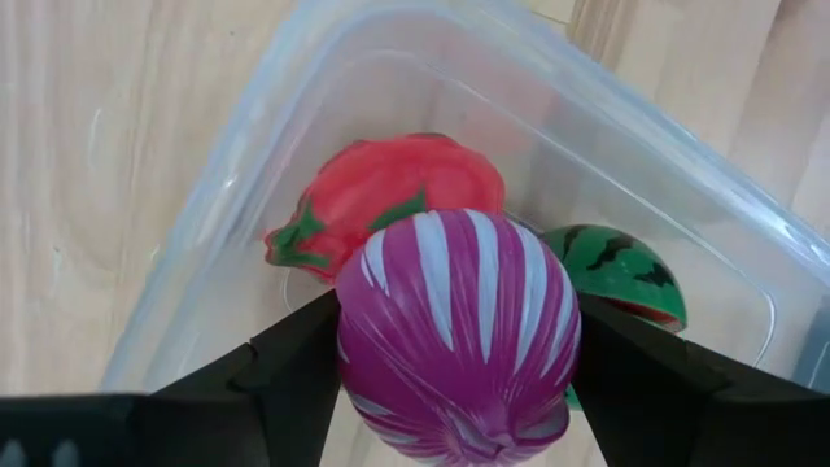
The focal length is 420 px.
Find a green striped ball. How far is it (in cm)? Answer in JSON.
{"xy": [616, 270], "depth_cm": 12.4}
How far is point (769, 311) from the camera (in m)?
0.21
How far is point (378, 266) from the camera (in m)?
0.09
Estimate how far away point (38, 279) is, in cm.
14.0
